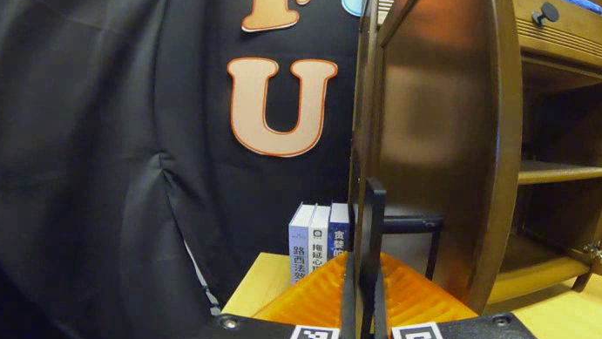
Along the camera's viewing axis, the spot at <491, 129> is 9.8cm out.
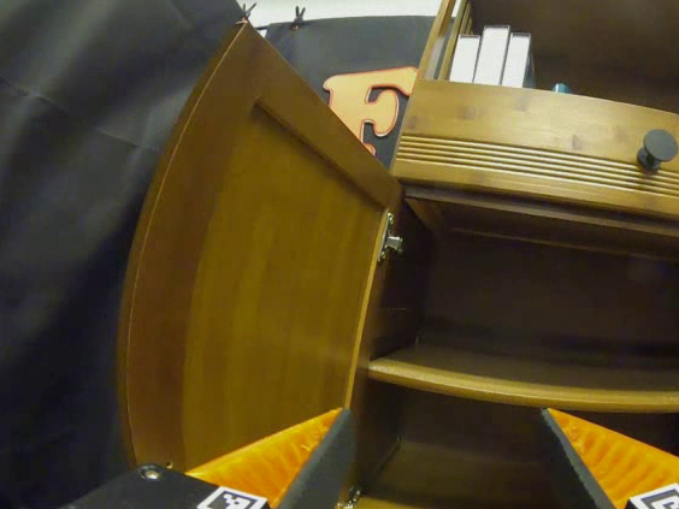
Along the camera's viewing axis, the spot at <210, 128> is 17.9cm out.
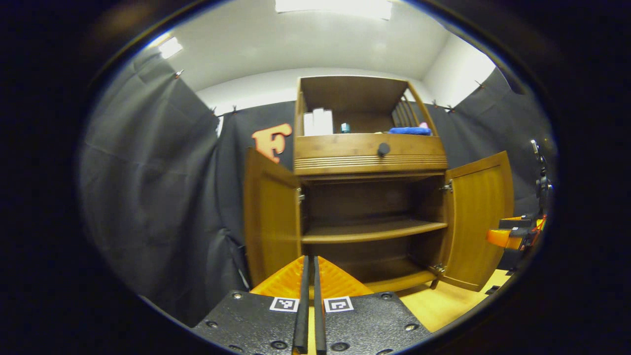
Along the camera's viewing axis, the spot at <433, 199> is 51.4cm out.
